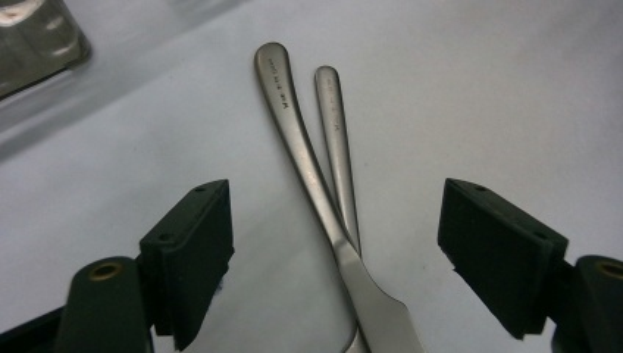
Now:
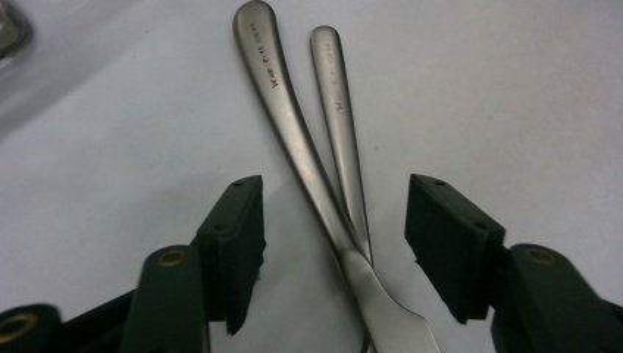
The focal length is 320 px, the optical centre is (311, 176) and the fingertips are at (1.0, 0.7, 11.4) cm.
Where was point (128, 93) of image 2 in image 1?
[163, 105]
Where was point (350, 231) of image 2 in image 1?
[343, 228]
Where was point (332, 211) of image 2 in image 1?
[328, 210]
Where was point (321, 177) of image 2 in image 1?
[320, 181]
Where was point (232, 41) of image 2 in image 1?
[252, 72]
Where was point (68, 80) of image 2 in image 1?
[115, 91]
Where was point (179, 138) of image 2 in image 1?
[203, 144]
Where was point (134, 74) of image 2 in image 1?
[169, 90]
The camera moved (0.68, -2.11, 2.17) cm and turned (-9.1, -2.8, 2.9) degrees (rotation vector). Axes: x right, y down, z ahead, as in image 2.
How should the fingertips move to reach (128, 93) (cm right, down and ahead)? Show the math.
Same point in image 1: (163, 105)
Lens distortion: small
With the camera's turn undone = (163, 105) rotated by (9.1, 2.8, -2.9) degrees = (170, 59)
Shift in x = 170 - 128 = 42 px
Pixels from centre = 170 - 311 = -141 px
Depth = (focal length * move right - pixels from centre * move ahead) / shift = (320 * 0.68 - (-141) * 2.17) / 42 = (217.6 - (-305.97)) / 42 = 523.57 / 42 = 12.5 cm
Right of the camera = (x - centre x) * depth / focal length = (128 - 311) * 12.5 / 320 = -7.1 cm
Down from the camera = (y - centre y) * depth / focal length = (93 - 176) * 12.5 / 320 = -3.2 cm
Offset = (right, down, depth) - fingertips = (-7.1, -3.2, 12.5) - (1.0, 0.7, 11.4) = (-8.1, -3.9, 1.1) cm
Between the fingers? no
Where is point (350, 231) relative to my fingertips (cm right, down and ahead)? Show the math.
Same point in image 1: (343, 228)
Lens distortion: small
With the camera's turn undone = (343, 228) rotated by (9.1, 2.8, -2.9) degrees = (360, 175)
Shift in y = 175 - 231 = -56 px
Pixels from centre = 175 - 176 = -1 px
Depth = (focal length * move down - pixels from centre * move ahead) / shift = (320 * (-2.11) - (-1) * 2.17) / (-56) = (-675.2 - (-2.17)) / (-56) = -673.03 / (-56) = 12.0 cm
Right of the camera = (x - centre x) * depth / focal length = (350 - 311) * 12.0 / 320 = 1.5 cm
Down from the camera = (y - centre y) * depth / focal length = (231 - 176) * 12.0 / 320 = 2.1 cm
Offset = (right, down, depth) - fingertips = (1.5, 2.1, 12.0) - (1.0, 0.7, 11.4) = (0.5, 1.4, 0.6) cm
Between the fingers? maybe
